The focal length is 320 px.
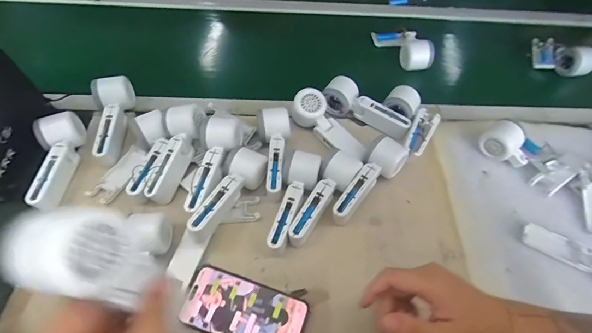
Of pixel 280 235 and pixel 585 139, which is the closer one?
pixel 280 235

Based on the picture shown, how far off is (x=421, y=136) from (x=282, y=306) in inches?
14.15

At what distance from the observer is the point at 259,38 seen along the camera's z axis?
101.3cm

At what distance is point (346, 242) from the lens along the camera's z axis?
0.48 m

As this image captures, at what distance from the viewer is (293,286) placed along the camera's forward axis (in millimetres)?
451

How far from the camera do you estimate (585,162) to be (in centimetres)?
52.5

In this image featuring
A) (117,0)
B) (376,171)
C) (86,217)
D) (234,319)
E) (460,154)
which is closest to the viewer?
(86,217)

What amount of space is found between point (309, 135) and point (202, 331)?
0.35 m

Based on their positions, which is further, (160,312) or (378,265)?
(378,265)

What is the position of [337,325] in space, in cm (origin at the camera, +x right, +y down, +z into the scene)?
(5.4, 20.6, 41.3)

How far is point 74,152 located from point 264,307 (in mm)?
395

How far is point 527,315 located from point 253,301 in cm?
31.0

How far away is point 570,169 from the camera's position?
52.2 cm

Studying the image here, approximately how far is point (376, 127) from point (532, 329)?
38.7 cm

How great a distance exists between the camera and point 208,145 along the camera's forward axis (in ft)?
1.70

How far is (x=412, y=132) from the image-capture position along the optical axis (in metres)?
0.56

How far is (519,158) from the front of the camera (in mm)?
533

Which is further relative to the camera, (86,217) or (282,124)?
(282,124)

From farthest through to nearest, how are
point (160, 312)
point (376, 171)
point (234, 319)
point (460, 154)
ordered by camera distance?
point (460, 154) → point (376, 171) → point (234, 319) → point (160, 312)

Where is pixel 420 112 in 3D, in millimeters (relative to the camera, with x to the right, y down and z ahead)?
(226, -98, 578)

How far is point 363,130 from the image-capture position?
594 mm

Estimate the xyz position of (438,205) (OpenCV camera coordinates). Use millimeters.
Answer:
(234, 63, 516)

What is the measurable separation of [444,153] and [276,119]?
302 mm
